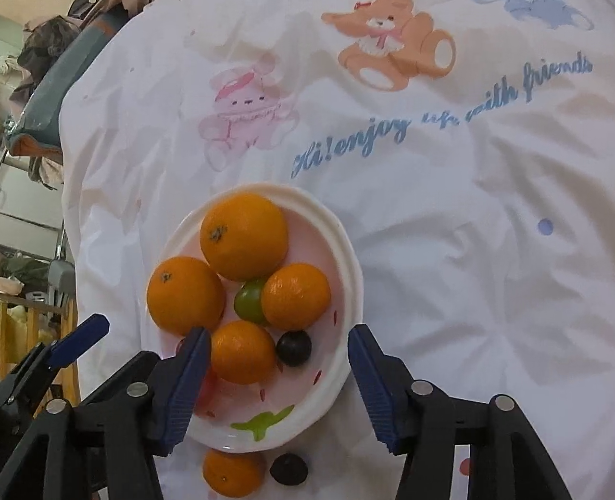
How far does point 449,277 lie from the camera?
0.152 metres

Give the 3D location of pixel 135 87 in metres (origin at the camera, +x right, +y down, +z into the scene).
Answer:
(-0.285, -0.282, 0.389)

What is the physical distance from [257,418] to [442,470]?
154mm

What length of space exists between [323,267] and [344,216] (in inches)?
1.39

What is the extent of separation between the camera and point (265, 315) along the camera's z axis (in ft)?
0.580

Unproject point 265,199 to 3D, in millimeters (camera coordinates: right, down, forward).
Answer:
(-28, -34, 198)

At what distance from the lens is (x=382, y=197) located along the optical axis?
181 mm

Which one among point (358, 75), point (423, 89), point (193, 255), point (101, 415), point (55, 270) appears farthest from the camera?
point (55, 270)

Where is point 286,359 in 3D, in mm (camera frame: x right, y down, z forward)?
(-13, 69, 178)

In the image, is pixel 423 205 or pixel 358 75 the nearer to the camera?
pixel 423 205

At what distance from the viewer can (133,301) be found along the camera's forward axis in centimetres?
26.8

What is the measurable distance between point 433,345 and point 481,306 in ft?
0.114

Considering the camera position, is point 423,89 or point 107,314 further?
point 107,314

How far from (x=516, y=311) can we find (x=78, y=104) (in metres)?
0.635

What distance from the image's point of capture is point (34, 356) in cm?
13.6

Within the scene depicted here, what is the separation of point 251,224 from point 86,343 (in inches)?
6.04

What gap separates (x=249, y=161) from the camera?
0.254 m

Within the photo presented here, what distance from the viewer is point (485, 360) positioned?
130 millimetres

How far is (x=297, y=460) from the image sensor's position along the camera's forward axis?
155 mm

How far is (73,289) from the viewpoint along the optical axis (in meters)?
1.436

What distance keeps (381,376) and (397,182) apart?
0.128 meters

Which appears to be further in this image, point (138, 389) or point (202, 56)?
point (202, 56)

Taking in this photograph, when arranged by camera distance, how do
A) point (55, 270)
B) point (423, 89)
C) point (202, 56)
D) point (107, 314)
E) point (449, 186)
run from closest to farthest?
point (449, 186)
point (423, 89)
point (107, 314)
point (202, 56)
point (55, 270)
